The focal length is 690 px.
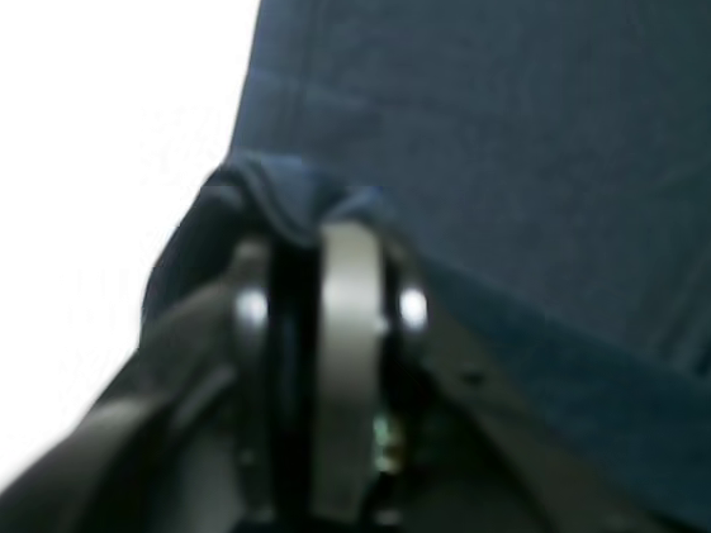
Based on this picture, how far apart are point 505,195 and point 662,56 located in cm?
9.4

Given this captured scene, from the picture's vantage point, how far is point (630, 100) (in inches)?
10.61

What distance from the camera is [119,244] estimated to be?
0.707 ft

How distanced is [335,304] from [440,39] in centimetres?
19.0

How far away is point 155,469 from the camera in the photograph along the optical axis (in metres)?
0.070

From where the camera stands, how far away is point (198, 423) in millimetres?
80

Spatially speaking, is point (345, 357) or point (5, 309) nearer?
point (345, 357)

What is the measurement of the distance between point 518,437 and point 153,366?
4.5cm

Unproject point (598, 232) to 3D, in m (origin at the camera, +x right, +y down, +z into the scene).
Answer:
(0.084, -0.011, 0.247)

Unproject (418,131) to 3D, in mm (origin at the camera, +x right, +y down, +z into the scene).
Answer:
(21, -47, 247)

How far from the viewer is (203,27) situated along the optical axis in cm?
24.9

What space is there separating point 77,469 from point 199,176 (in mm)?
172

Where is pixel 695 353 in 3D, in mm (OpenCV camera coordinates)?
(113, 30, 236)

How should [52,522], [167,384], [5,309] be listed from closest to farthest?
[52,522] → [167,384] → [5,309]

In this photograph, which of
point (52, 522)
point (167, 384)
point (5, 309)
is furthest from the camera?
point (5, 309)

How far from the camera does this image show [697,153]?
26.7cm

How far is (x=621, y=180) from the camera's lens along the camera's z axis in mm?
256

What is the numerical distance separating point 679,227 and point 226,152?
162mm

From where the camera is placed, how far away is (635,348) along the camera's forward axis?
0.757 ft

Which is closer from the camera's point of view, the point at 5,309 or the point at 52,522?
the point at 52,522

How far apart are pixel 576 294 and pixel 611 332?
1.7 cm

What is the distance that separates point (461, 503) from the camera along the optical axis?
0.079 m
